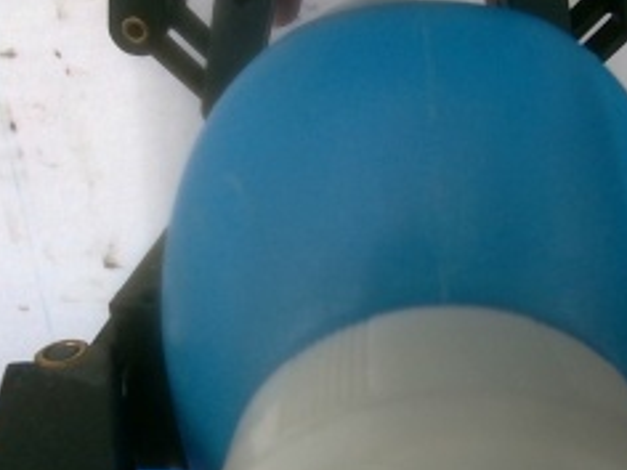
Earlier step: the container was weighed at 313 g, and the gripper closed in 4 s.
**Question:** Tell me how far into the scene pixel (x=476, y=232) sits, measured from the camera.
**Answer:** approximately 7.6 centimetres

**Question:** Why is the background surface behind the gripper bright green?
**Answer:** It isn't green; the background surface is white with some dark specks.

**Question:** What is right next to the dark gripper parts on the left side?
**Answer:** The big smooth blue object is right next to them.

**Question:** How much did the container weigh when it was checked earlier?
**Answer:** It weighed 313 g.

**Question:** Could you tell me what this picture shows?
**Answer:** It is a close-up of a smooth blue object, likely a bottle, with a whitish cap-like part, surrounded by dark gripper parts over a white, speckled surface.

